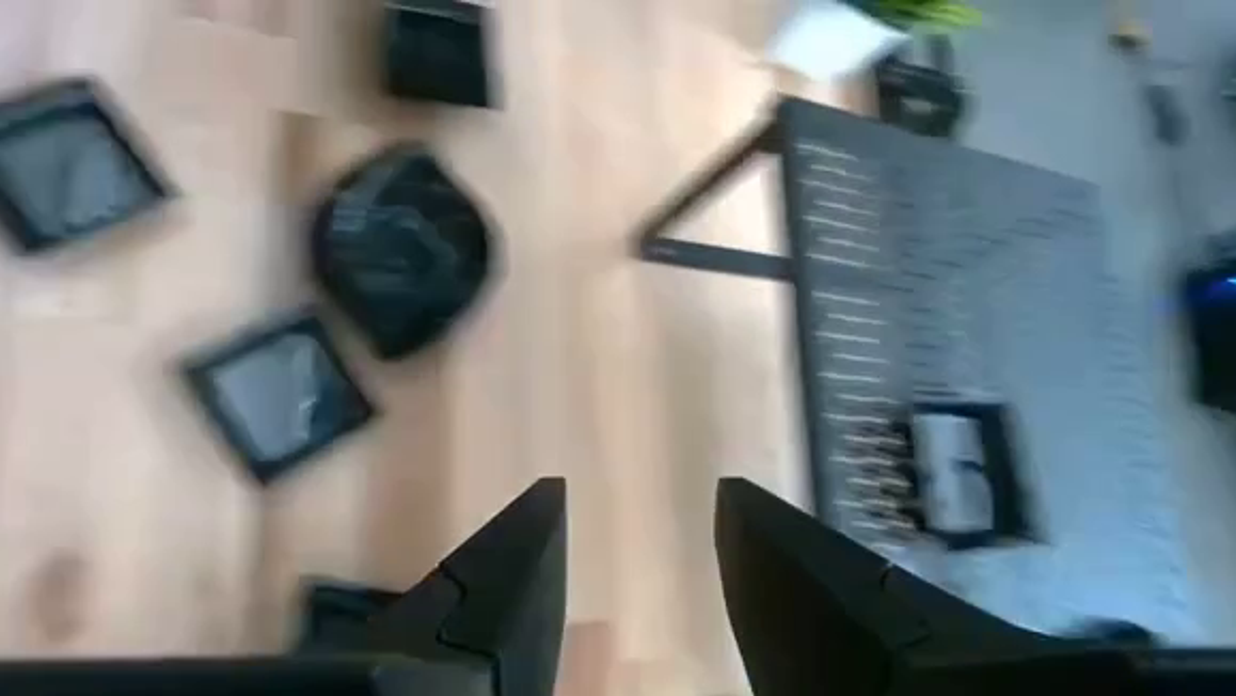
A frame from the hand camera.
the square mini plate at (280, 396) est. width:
6 centimeters.
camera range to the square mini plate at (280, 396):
30 centimeters.
